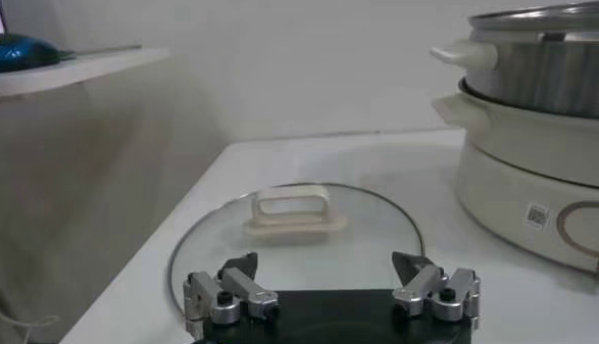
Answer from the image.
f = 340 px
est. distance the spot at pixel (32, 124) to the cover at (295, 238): 74.1cm
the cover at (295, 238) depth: 39.0cm
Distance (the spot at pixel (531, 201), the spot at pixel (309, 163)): 35.5cm
